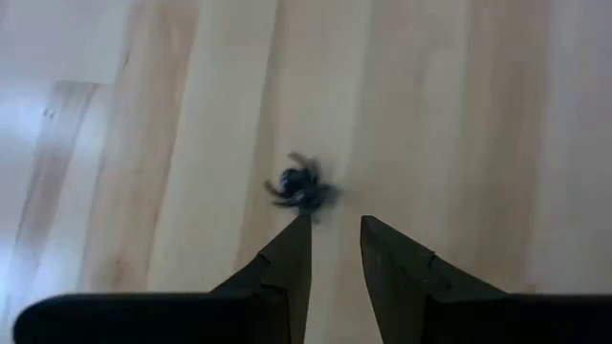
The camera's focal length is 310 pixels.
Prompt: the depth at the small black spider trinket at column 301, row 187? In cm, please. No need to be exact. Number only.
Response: 14

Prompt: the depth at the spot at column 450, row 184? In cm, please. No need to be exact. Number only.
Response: 13

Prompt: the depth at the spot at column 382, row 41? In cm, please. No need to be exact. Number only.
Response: 14

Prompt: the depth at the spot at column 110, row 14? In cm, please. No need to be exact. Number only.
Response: 17

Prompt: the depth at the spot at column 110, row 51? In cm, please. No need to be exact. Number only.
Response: 17

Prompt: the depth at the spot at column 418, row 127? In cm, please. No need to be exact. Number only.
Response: 14

